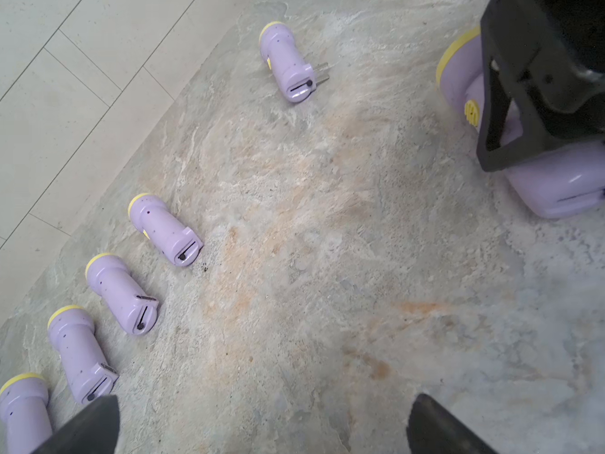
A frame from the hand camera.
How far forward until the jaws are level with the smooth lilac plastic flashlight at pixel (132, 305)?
172 millimetres.

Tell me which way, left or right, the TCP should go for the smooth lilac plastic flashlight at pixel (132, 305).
Left.

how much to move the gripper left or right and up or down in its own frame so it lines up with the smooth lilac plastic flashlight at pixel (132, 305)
Left by 127 millimetres; down by 104 millimetres.

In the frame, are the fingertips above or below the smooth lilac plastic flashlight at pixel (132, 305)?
Below.

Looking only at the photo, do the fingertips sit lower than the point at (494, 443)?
No.

